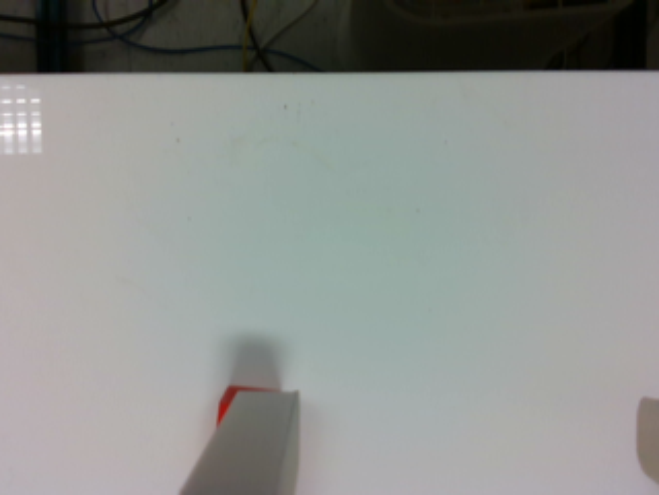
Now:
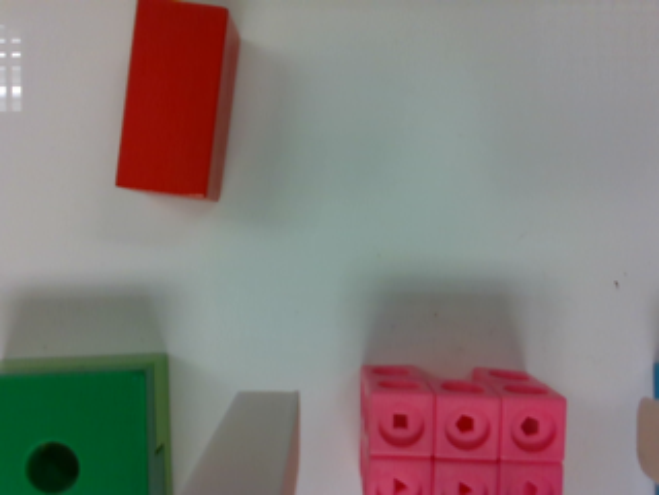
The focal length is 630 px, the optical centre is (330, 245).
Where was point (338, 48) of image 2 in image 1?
[348, 399]
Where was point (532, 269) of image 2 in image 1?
out of view
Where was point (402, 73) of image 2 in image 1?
[391, 415]
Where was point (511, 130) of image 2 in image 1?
[465, 453]
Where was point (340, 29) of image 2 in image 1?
[349, 387]
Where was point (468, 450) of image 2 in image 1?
out of view
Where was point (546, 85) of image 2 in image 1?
[488, 423]
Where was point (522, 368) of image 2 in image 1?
out of view
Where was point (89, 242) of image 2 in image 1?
out of view
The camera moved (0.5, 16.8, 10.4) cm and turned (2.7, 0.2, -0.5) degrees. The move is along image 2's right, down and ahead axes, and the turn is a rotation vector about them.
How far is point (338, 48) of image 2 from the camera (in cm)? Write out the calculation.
In image 1: (348, 399)
Lens distortion: small
Without the rotation = (348, 399) rotated by (-2.7, -0.2, 0.5) degrees = (345, 431)
Disparity in y = 431 - 48 = 383 px
Pixels from centre = 431 - 245 = 186 px
Depth = (focal length * move down - pixels from centre * move ahead) / disparity = (630 * 16.8 - 186 * 10.4) / 383 = (10584 - 1934.4) / 383 = 8649.6 / 383 = 22.6 cm
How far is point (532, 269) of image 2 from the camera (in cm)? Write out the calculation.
In image 1: out of view, so can't triangulate
Estimated depth: about 22.9 cm
